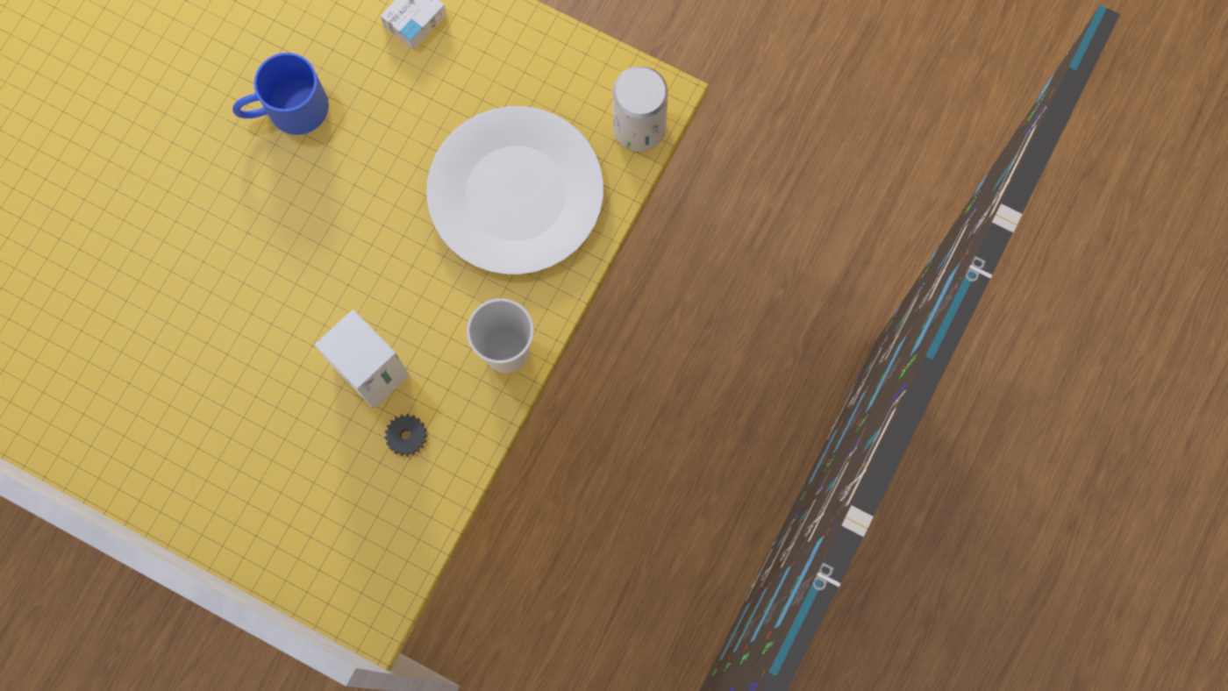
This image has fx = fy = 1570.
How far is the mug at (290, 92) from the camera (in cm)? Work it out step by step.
Actual size ≈ 9.4 cm
Opposite edges: (254, 81), (328, 105)
Apparent size = √((328 − 254)² + (105 − 81)²) = 78 px
Distance from the camera = focal length × actual size / apparent size = 1570 × 9.4 / 78 = 189.2 cm
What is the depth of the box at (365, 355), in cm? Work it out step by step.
Actual size ≈ 6.1 cm
Opposite edges: (343, 377), (382, 340)
Apparent size = √((382 − 343)² + (377 − 340)²) = 54 px
Distance from the camera = focal length × actual size / apparent size = 1570 × 6.1 / 54 = 177.4 cm
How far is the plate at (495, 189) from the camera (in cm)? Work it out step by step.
Actual size ≈ 21.5 cm
Opposite edges: (427, 189), (602, 189)
Apparent size = 602 − 427 = 175 px
Distance from the camera = focal length × actual size / apparent size = 1570 × 21.5 / 175 = 192.9 cm
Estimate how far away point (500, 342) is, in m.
1.905
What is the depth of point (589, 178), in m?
1.940
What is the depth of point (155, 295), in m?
1.926
